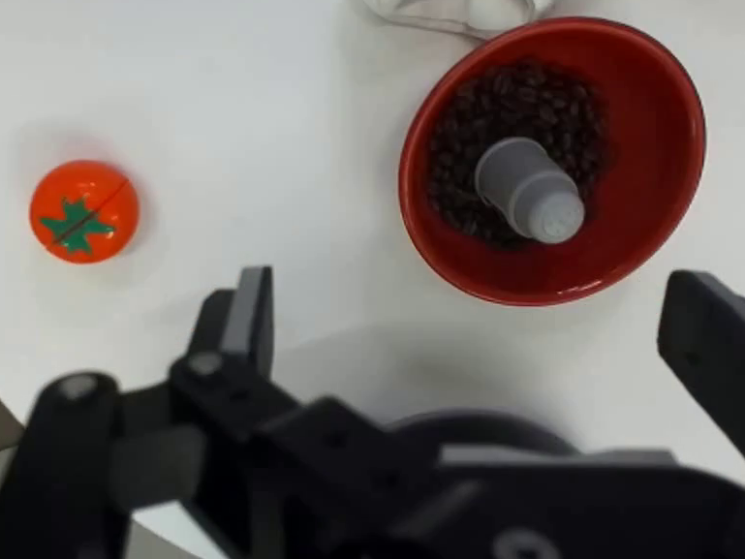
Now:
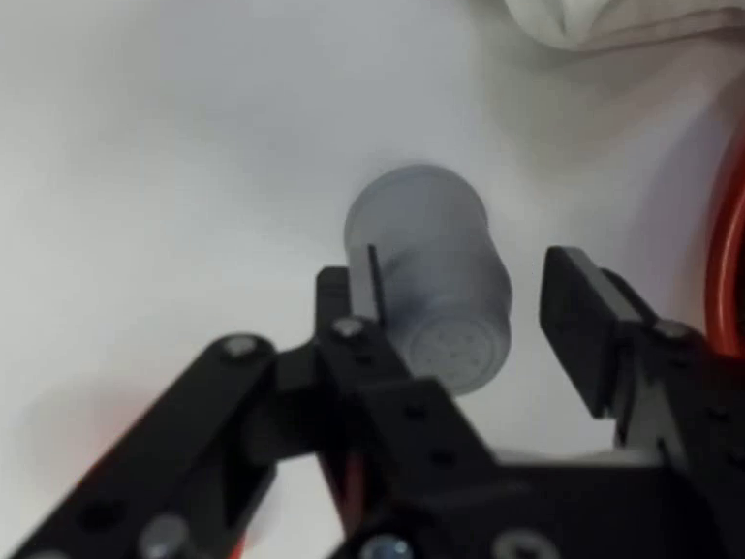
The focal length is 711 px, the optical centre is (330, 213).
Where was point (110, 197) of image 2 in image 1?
[117, 16]
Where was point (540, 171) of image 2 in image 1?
[356, 79]
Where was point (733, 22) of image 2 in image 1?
[466, 31]
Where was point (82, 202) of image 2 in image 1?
[99, 14]
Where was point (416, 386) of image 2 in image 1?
on the gripper
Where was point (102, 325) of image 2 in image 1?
[86, 90]
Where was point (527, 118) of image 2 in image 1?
[357, 48]
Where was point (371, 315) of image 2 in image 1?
on the gripper
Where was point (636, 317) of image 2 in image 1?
on the gripper
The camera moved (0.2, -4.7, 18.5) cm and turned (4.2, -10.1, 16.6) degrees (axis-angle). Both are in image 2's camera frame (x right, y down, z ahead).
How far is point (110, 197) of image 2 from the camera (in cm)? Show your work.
Match in image 1: (117, 16)
Lens distortion: small
Corrected for the turn = (117, 16) rotated by (-4.2, 10.1, -16.6) degrees = (212, 125)
Disparity in x = 212 − 110 = 102 px
Pixels from centre = 212 − 330 = -118 px
Depth = (focal length × move right − pixels from centre × move ahead) / disparity = (711 × 0.2 − (-118) × 18.5) / 102 = (142.2 − (-2183)) / 102 = 2325.2 / 102 = 22.8 cm
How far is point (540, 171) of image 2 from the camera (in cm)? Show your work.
Match in image 1: (356, 79)
Lens distortion: small
Corrected for the turn = (356, 79) rotated by (-4.2, 10.1, -16.6) degrees = (448, 110)
Disparity in x = 448 − 540 = -92 px
Pixels from centre = 448 − 330 = 118 px
Depth = (focal length × move right − pixels from centre × move ahead) / disparity = (711 × 0.2 − 118 × 18.5) / (-92) = (142.2 − 2183) / (-92) = -2040.8 / (-92) = 22.2 cm
